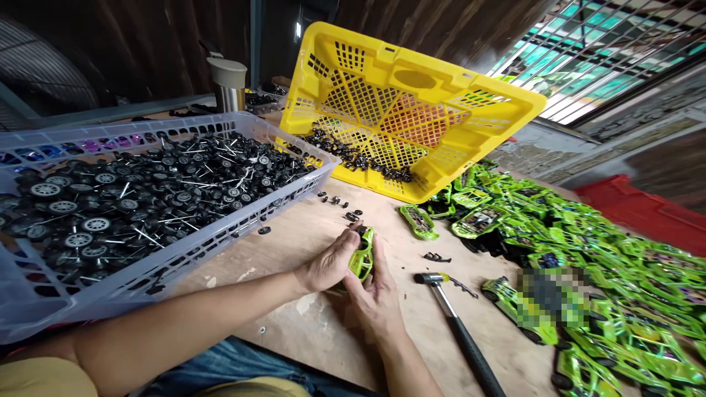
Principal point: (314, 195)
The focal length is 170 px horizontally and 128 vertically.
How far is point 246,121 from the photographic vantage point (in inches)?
16.15

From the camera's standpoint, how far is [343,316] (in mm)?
259

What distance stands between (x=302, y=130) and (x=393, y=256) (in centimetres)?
53.9

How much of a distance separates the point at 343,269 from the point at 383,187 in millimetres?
385

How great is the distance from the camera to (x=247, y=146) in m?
0.38

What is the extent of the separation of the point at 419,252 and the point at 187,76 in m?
1.88

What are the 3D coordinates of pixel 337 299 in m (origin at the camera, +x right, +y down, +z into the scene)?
(0.036, 0.219, 0.273)

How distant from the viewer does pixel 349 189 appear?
19.19 inches

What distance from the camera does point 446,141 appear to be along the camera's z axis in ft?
1.63

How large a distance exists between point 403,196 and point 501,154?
2.18 metres

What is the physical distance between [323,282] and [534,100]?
20.92 inches

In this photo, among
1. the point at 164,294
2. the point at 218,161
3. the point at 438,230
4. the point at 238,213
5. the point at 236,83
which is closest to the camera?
the point at 238,213

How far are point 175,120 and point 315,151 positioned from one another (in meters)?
0.26

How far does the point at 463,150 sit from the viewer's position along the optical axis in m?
0.42

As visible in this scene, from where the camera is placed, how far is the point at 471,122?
0.44m

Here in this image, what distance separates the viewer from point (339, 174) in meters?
0.51

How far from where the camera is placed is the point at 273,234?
0.33 meters

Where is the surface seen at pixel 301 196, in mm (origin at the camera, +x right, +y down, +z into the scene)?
(-31, 1, 377)

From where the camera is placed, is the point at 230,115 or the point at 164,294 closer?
the point at 164,294

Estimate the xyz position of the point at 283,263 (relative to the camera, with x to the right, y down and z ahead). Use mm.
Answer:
(-54, 153, 290)

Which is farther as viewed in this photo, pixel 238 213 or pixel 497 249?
pixel 497 249

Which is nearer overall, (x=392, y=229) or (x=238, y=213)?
(x=238, y=213)

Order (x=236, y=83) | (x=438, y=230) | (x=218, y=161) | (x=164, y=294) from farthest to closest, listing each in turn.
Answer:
(x=438, y=230) → (x=236, y=83) → (x=218, y=161) → (x=164, y=294)
